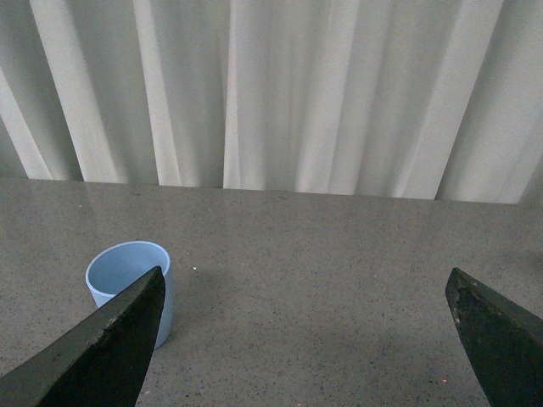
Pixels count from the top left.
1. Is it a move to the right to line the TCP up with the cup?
no
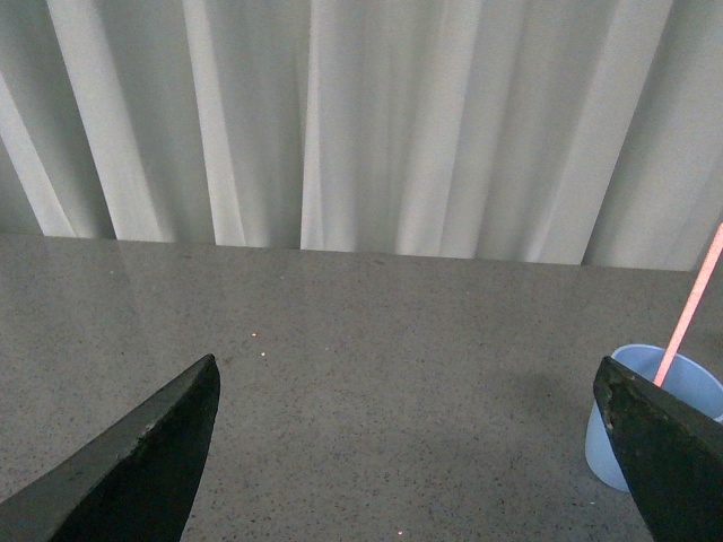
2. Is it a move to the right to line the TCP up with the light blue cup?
yes
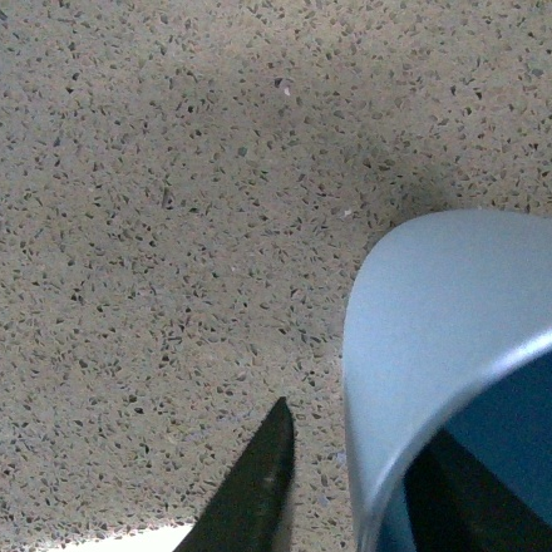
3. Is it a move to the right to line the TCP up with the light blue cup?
yes
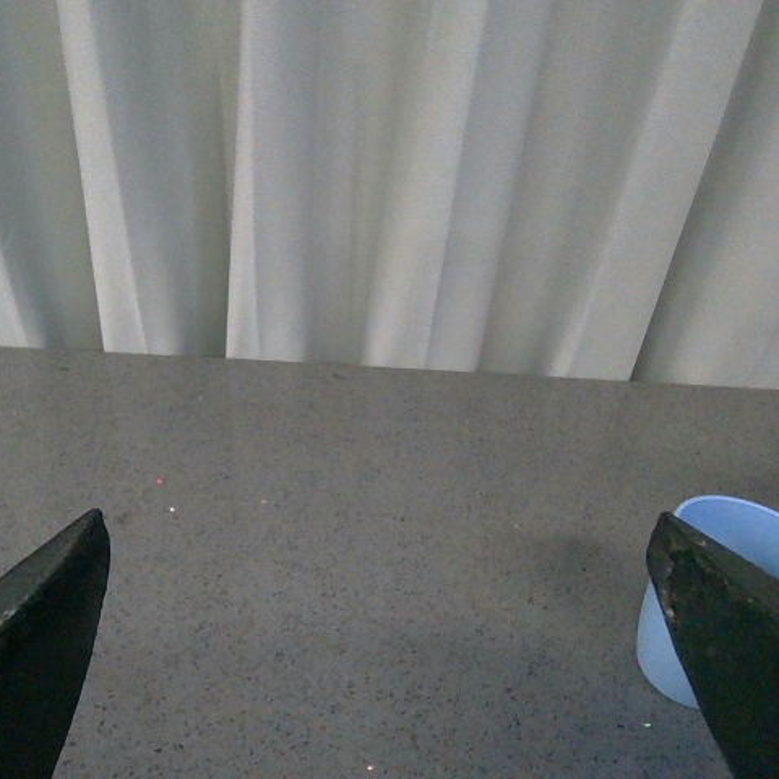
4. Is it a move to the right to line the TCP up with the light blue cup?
yes
